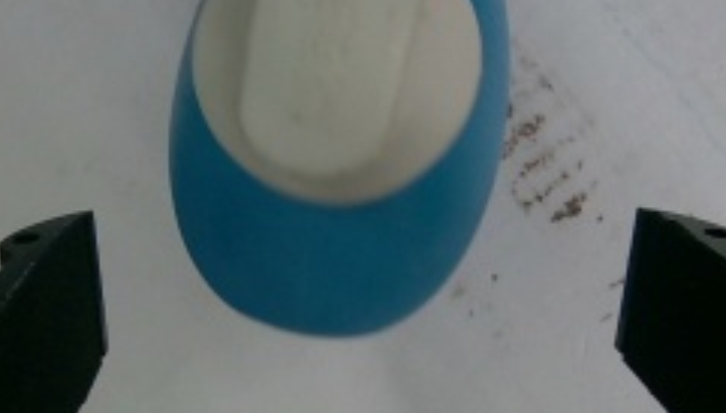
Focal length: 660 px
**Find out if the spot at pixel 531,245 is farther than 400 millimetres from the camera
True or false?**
false

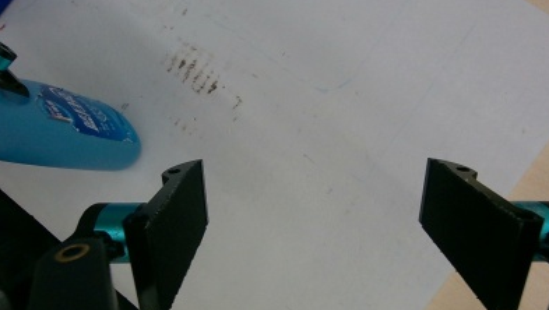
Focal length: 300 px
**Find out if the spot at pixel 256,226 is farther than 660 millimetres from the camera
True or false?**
false

